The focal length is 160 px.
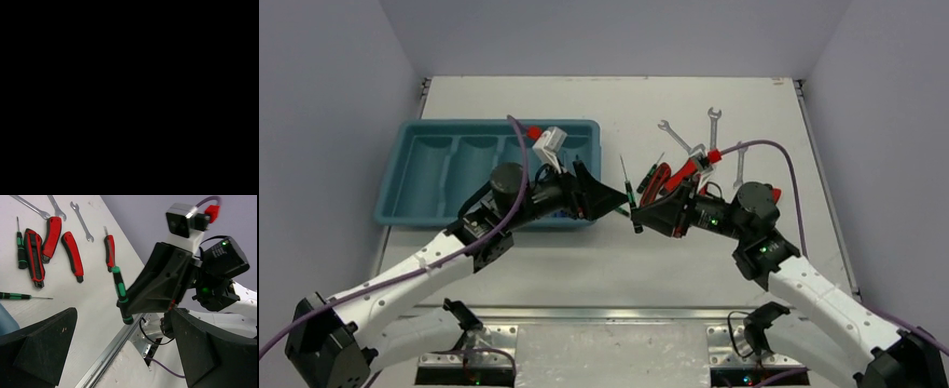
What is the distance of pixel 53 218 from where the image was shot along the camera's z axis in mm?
443

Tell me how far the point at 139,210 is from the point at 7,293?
0.589 metres

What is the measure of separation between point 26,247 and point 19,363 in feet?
1.244

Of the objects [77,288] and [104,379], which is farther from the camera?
[77,288]

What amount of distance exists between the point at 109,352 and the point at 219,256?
0.362 metres

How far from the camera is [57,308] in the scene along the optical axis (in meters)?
0.385

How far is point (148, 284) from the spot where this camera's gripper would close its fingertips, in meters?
0.088

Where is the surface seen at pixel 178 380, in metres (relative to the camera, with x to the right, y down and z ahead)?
(0.197, 0.344, 0.619)

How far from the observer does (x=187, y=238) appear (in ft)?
0.738

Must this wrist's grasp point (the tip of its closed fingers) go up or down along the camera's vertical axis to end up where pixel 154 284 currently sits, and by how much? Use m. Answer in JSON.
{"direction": "up", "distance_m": 0.030}

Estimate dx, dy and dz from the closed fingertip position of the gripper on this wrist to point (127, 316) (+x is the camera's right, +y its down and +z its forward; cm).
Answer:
(0.3, 1.5, 7.1)

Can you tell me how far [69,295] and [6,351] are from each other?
14.54 inches

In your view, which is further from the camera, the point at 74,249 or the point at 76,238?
the point at 76,238

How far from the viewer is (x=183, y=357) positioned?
12.0 cm

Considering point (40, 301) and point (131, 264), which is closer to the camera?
point (40, 301)

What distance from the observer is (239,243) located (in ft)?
1.849

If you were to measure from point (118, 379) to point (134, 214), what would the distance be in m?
0.647

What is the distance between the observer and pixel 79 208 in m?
0.563

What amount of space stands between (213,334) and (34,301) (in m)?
0.375

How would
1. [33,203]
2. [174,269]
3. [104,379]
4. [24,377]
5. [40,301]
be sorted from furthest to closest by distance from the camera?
[33,203] → [104,379] → [40,301] → [174,269] → [24,377]

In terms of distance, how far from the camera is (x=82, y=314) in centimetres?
42.7

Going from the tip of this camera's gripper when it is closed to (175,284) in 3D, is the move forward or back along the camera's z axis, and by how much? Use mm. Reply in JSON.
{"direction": "forward", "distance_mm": 73}

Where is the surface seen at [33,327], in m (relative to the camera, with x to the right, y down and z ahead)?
(-0.059, 0.021, 0.095)

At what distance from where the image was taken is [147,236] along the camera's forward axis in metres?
0.712

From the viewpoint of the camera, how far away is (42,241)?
40.3cm

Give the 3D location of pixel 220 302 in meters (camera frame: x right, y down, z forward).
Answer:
(0.186, 0.018, 0.318)

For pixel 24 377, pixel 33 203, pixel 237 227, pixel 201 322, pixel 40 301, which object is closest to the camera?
pixel 24 377
